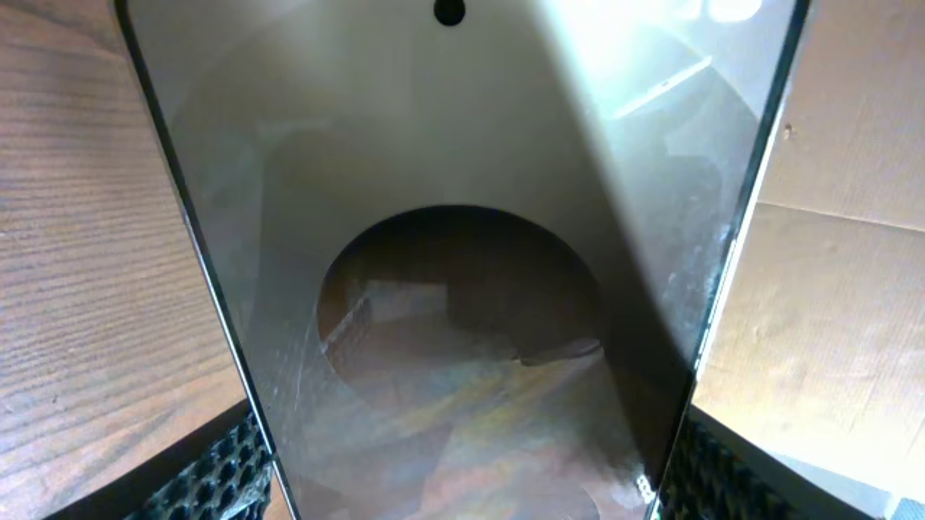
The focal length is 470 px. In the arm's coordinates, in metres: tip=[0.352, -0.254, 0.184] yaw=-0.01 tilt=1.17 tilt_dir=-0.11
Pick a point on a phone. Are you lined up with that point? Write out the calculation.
Phone: pixel (467, 166)
Spot straight below the gripper: (461, 426)
Error right in the image ≈ -0.002 m
Error up in the image ≈ 0.056 m
Image right, in the arm's axes = (cos(yaw), sin(yaw)) = (cos(-0.01), sin(-0.01)) = (1.000, -0.010)
Image up, in the arm's axes = (-sin(yaw), cos(yaw)) = (0.010, 1.000)
Move = error right × image right + error up × image up = -0.002 × (1.000, -0.010) + 0.056 × (0.010, 1.000) = (-0.001, 0.056) m
New position = tip + move = (0.352, -0.254) + (-0.001, 0.056) = (0.351, -0.198) m
Distance to move = √((-0.001)² + 0.056²) = 0.056 m
Lined up (within 0.02 m)? 0.056 ≥ 0.02, so no
